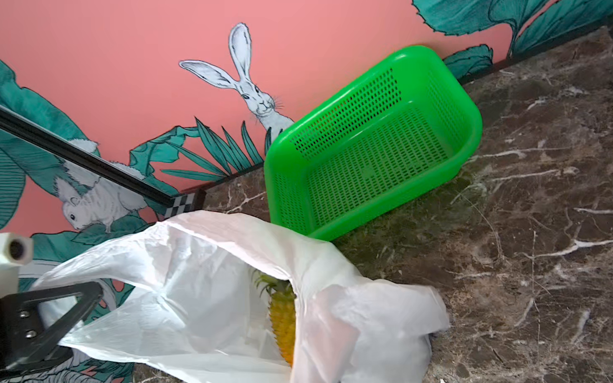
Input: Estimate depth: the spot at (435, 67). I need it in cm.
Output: about 48.5 cm
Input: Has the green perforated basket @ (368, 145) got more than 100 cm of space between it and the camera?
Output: no
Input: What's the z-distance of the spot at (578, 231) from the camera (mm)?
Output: about 363 mm
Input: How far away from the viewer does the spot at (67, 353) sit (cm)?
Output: about 30.0 cm
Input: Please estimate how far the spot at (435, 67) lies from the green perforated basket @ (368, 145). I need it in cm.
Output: about 18.3 cm
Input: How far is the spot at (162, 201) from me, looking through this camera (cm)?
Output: about 98.3 cm
